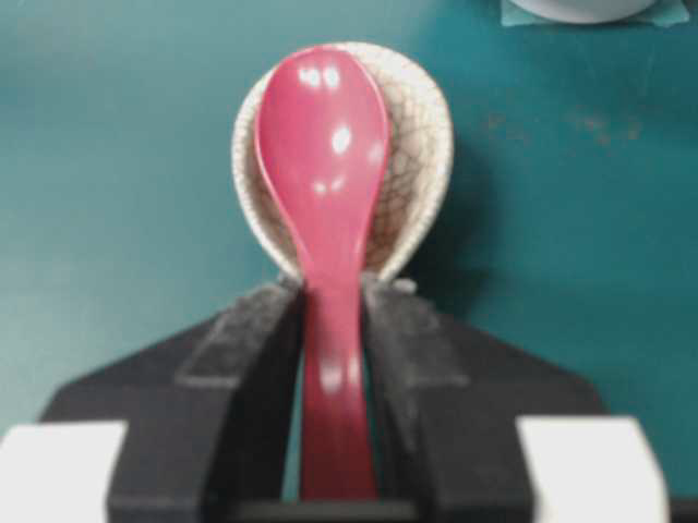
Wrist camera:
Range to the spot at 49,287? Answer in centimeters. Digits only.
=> 21.3
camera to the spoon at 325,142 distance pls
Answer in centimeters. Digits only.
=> 18.8
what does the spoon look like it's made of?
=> shiny plastic
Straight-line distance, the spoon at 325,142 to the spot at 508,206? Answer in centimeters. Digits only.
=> 6.2
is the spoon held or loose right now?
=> held
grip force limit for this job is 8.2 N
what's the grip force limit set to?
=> 8.2 N
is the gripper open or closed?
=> closed
